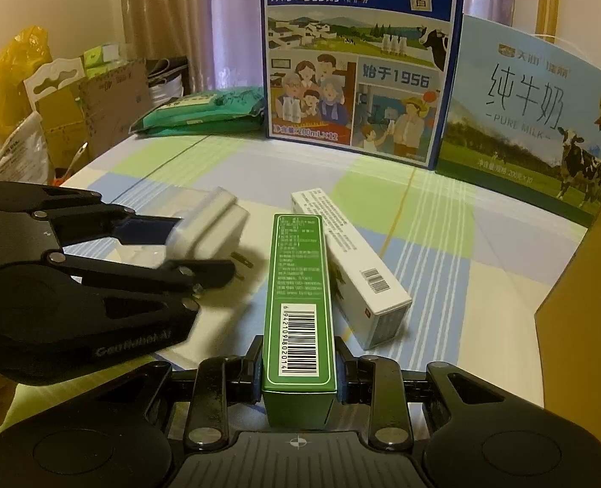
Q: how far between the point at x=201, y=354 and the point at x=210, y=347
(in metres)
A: 0.008 metres
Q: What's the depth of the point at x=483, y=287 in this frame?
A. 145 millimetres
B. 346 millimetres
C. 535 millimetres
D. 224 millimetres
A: D
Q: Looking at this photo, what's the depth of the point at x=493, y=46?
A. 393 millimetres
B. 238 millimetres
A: B
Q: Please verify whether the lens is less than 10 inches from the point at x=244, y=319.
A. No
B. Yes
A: B
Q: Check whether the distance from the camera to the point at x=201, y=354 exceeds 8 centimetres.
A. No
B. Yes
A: B
